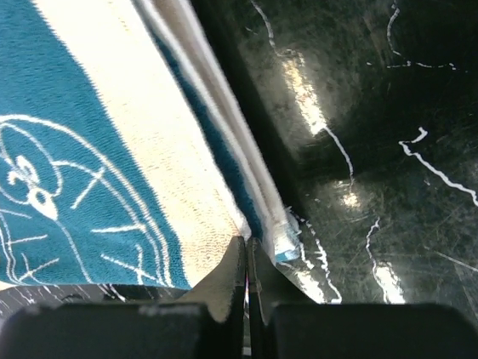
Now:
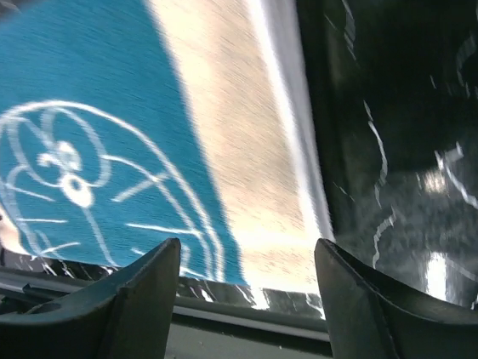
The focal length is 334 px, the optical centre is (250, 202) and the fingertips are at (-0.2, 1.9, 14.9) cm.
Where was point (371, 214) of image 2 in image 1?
[353, 220]
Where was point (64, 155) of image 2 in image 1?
[24, 169]
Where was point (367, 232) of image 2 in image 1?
[357, 241]
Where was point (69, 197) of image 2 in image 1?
[40, 212]
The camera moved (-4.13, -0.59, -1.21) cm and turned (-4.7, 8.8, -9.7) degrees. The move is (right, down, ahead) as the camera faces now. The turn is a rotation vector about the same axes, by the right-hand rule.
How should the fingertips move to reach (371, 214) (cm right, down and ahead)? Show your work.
Match in image 1: (353, 220)
Lens distortion: small
Corrected for the turn = (353, 220) rotated by (4.7, -8.8, 9.7) degrees = (297, 205)
Disparity in x = 297 − 371 = -74 px
Pixels from centre = 297 − 250 = 47 px
Depth = (focal length × move right − pixels from centre × move ahead) / disparity = (334 × (-4.13) − 47 × (-1.21)) / (-74) = (-1379.42 − (-56.87)) / (-74) = -1322.55 / (-74) = 17.9 cm
Right of the camera = (x − centre x) × depth / focal length = (371 − 250) × 17.9 / 334 = 6.5 cm
Down from the camera = (y − centre y) × depth / focal length = (214 − 202) × 17.9 / 334 = 0.6 cm
Offset = (right, down, depth) − fingertips = (6.5, 0.6, 17.9) − (-0.2, 1.9, 14.9) = (6.7, -1.3, 3.0) cm
Between the fingers? no
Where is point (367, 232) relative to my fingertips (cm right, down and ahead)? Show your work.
Match in image 1: (357, 241)
Lens distortion: small
Corrected for the turn = (357, 241) rotated by (4.7, -8.8, 9.7) degrees = (297, 225)
Disparity in x = 297 − 367 = -70 px
Pixels from centre = 297 − 250 = 47 px
Depth = (focal length × move right − pixels from centre × move ahead) / disparity = (334 × (-4.13) − 47 × (-1.21)) / (-70) = (-1379.42 − (-56.87)) / (-70) = -1322.55 / (-70) = 18.9 cm
Right of the camera = (x − centre x) × depth / focal length = (367 − 250) × 18.9 / 334 = 6.6 cm
Down from the camera = (y − centre y) × depth / focal length = (232 − 202) × 18.9 / 334 = 1.7 cm
Offset = (right, down, depth) − fingertips = (6.6, 1.7, 18.9) − (-0.2, 1.9, 14.9) = (6.8, -0.2, 4.0) cm
Between the fingers? no
